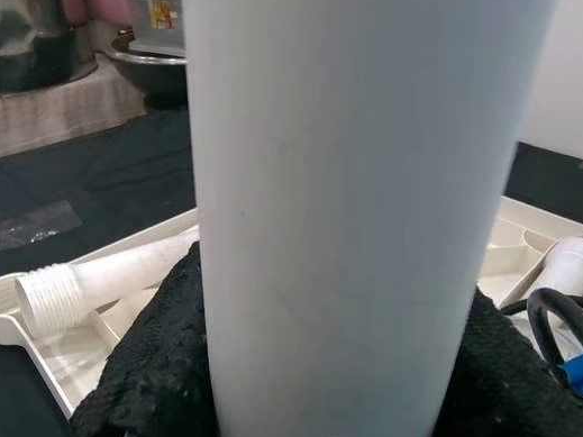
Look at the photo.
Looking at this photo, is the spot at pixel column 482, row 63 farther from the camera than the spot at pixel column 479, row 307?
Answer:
No
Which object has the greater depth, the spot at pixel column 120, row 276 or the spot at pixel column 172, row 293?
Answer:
The spot at pixel column 120, row 276
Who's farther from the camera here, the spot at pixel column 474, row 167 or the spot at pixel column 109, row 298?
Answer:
The spot at pixel column 109, row 298
